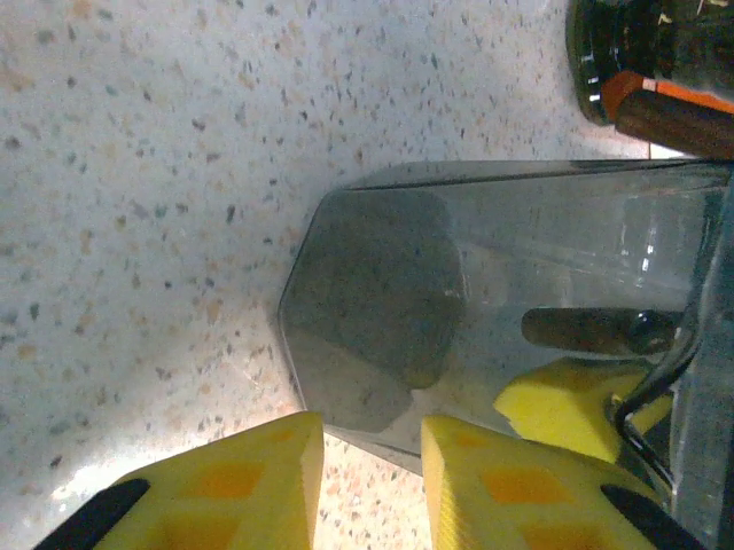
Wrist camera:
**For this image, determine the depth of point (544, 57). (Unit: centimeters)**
21.5

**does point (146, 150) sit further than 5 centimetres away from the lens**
yes

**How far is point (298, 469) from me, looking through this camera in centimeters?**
6.8

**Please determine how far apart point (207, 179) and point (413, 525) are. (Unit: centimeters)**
15.5

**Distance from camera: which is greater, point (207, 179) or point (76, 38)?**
point (207, 179)

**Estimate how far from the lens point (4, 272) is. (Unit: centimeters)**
8.2

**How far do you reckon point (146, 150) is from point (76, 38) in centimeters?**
2.3

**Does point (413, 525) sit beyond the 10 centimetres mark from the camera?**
yes

